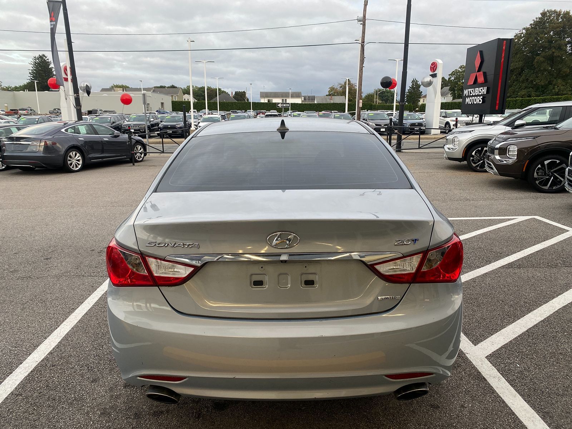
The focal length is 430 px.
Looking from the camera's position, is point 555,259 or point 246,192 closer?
point 246,192

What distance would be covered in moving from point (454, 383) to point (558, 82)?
75.9 metres

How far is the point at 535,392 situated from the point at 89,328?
3.30 m

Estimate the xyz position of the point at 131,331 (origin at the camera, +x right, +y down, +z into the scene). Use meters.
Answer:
(-0.74, 0.56, 2.06)

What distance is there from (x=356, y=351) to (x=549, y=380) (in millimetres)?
1705

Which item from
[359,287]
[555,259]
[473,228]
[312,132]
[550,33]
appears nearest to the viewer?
[359,287]

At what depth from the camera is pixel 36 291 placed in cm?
430

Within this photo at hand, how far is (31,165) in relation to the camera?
489 inches

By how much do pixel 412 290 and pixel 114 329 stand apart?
4.80ft

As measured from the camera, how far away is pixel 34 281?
4566 millimetres

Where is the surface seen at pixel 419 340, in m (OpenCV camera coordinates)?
(0.62, 0.59, 2.02)

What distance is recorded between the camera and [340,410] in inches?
101

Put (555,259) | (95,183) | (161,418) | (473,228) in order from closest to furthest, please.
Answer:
(161,418) < (555,259) < (473,228) < (95,183)

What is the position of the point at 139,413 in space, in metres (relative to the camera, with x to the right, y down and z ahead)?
(-0.86, 1.17, 2.55)

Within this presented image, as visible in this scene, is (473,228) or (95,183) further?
(95,183)

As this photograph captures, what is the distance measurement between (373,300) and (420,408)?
3.37 feet

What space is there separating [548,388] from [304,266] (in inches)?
76.9

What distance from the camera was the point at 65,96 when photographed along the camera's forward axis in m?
24.1

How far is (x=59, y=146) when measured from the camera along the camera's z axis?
41.5ft

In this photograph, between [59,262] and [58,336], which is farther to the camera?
[59,262]

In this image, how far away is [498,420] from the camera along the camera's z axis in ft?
8.07

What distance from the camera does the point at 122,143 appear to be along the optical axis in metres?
15.0

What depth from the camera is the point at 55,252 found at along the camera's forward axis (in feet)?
18.0
